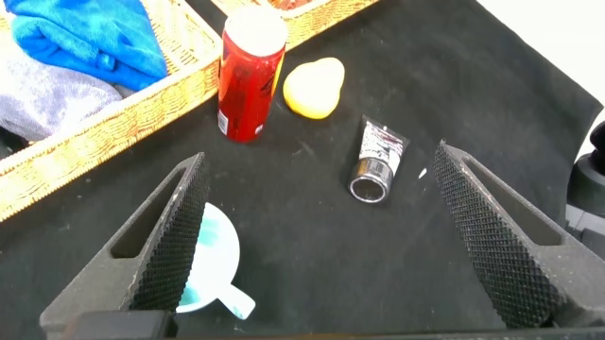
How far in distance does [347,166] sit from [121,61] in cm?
27.7

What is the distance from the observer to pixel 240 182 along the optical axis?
346 millimetres

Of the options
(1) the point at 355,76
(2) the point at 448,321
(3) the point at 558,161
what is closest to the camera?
(2) the point at 448,321

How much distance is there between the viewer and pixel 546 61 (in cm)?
63.8

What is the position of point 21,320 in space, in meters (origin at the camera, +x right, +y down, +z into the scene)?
(-0.219, 0.121, 0.241)

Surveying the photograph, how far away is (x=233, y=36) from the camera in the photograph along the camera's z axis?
254mm

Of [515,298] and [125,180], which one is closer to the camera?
[515,298]

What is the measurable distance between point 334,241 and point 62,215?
0.887ft

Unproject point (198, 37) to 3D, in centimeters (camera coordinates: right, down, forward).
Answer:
(-11.5, -15.5, 35.8)

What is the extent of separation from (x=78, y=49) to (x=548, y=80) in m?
0.78

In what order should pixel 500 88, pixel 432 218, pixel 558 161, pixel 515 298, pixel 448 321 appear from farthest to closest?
pixel 500 88 > pixel 558 161 > pixel 432 218 > pixel 448 321 > pixel 515 298

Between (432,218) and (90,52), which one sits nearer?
(90,52)

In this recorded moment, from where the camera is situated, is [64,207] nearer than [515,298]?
No

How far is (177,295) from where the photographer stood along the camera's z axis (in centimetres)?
8.7

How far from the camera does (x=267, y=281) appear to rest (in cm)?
30.5

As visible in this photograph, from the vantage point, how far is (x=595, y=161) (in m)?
0.48

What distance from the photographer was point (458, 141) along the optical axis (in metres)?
0.47

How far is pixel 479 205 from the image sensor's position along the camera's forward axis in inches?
3.91

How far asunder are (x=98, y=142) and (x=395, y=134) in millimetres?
361

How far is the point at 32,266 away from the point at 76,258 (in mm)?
31

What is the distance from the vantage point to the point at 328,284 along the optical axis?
1.048 ft

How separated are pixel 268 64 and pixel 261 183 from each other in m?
0.14

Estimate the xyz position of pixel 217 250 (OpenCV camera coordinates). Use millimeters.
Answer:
(-57, 59, 219)
